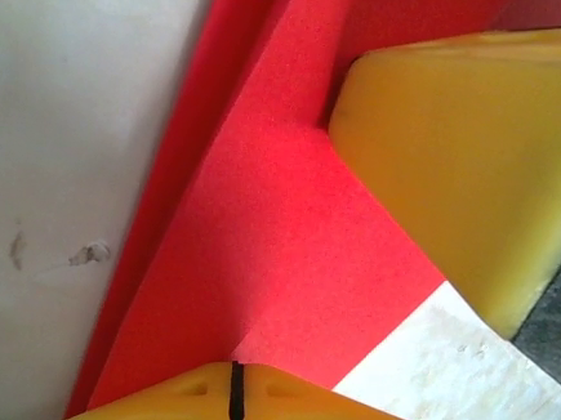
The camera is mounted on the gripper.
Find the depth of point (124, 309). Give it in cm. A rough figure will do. 7 cm.
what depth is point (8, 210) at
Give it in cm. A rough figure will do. 6 cm.
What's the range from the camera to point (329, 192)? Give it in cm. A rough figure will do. 9 cm.
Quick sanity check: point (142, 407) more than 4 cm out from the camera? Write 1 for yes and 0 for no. 1
